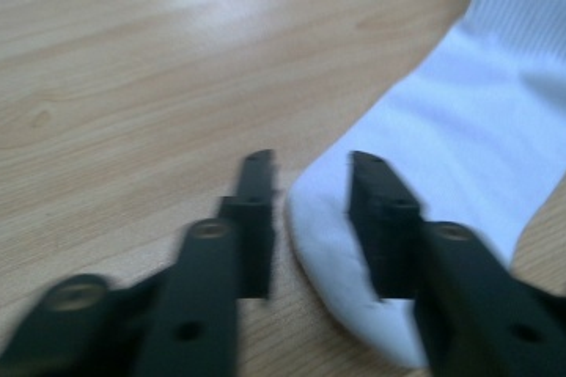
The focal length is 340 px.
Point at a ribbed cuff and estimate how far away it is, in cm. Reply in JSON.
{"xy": [565, 30], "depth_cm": 16.6}
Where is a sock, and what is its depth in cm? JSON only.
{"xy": [481, 126], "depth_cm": 15.4}
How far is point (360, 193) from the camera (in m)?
0.09
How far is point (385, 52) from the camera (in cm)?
17.1
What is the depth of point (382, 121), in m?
0.15
